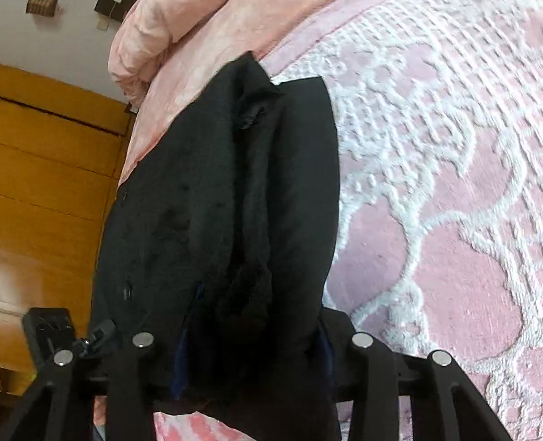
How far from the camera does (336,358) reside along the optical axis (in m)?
0.08

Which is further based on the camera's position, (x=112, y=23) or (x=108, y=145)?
(x=108, y=145)

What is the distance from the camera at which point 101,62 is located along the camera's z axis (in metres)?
1.64

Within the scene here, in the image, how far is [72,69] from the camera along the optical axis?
1.61m

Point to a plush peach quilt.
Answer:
(180, 18)

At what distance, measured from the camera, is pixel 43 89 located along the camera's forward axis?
5.068 feet

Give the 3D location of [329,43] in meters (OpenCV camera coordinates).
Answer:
(0.056, -0.162, 0.210)

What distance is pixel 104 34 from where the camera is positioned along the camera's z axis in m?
1.40

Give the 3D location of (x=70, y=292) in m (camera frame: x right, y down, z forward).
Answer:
(-1.386, 0.502, 1.482)

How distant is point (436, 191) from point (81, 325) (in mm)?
2079

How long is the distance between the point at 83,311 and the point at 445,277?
206.7 centimetres

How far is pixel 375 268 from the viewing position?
136mm

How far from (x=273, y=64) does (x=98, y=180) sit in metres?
2.06

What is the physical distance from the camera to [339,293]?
14.9 cm

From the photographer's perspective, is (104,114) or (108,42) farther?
(104,114)

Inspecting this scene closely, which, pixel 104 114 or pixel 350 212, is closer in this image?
pixel 350 212

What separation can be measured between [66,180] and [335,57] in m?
2.15

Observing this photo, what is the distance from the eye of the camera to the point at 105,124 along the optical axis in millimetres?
1941
